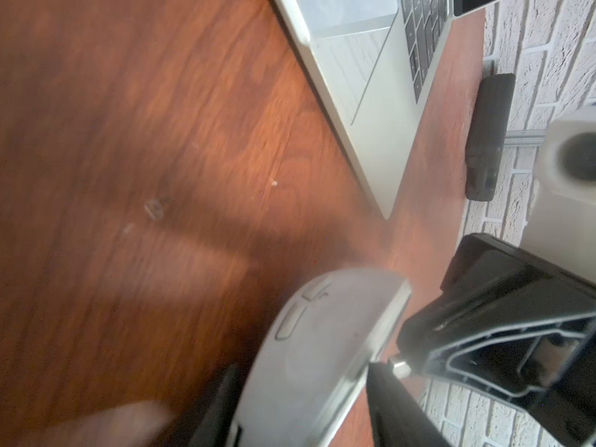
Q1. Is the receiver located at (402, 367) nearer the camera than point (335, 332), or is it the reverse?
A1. Point (335, 332).

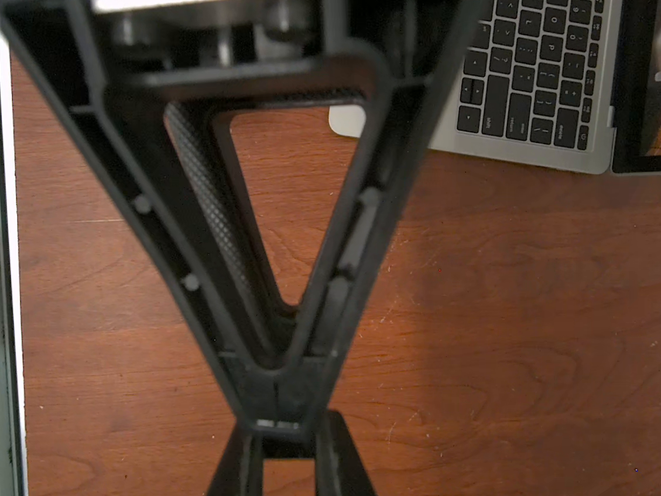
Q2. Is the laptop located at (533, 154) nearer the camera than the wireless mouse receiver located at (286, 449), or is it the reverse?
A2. The wireless mouse receiver.

